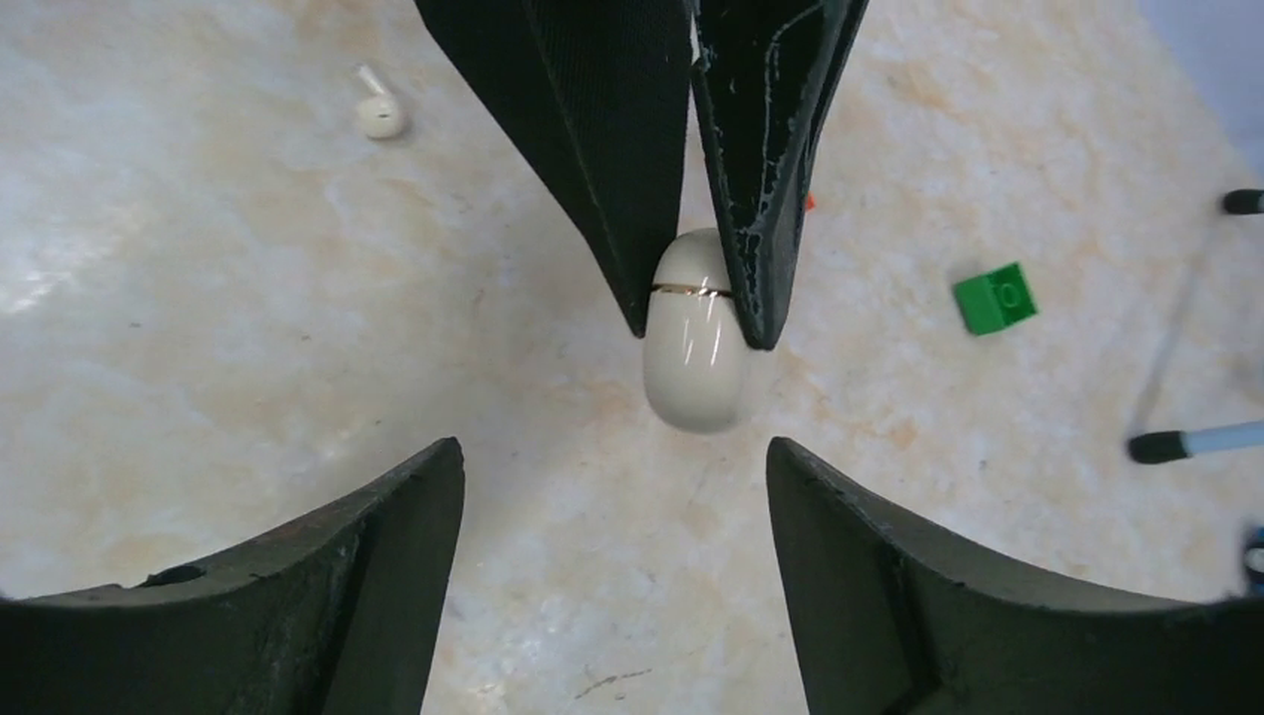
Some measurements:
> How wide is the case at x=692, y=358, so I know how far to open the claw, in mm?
19 mm
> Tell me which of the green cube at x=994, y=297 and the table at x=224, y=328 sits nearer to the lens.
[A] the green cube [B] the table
B
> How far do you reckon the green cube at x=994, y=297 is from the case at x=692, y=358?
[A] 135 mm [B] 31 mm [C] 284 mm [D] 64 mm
C
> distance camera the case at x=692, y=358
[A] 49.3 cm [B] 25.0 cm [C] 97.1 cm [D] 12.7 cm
D
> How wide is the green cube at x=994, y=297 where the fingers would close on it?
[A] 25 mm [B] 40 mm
B
